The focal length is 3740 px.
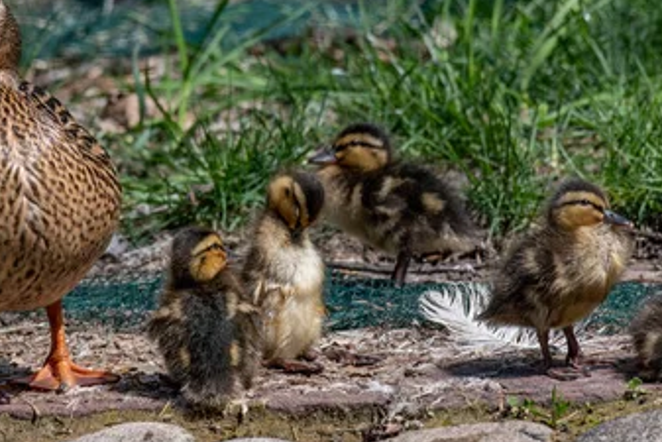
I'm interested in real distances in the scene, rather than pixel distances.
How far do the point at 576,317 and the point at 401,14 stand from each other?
520 cm

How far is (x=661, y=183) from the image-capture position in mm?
12410

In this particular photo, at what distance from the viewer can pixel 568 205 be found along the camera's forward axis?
997 cm

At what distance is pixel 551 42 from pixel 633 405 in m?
5.13

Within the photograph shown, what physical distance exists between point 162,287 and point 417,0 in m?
5.88

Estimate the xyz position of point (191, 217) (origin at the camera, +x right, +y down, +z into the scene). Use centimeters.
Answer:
(-49, -1, 1317)

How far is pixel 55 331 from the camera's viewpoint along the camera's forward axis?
10327 millimetres

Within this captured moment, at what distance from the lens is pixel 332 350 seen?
10376 mm

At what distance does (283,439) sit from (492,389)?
1.78 feet

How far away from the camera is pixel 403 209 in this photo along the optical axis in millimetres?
11892

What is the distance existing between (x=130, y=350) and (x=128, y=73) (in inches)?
209

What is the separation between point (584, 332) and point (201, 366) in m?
1.56

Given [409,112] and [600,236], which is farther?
[409,112]

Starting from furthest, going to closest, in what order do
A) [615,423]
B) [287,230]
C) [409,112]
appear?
[409,112] > [287,230] > [615,423]

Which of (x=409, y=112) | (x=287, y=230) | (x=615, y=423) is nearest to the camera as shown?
(x=615, y=423)

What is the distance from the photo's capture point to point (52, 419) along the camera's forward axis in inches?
385

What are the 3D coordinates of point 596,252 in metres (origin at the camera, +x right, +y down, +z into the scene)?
(0.69, 0.08, 9.83)

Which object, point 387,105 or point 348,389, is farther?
point 387,105

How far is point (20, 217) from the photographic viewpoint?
9.45 metres

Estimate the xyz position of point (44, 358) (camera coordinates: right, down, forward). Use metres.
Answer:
(-0.84, 0.40, 10.92)

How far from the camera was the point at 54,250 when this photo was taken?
9.57 m

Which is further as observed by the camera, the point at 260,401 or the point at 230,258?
the point at 230,258

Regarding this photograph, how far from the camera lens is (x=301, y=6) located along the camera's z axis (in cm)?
1663
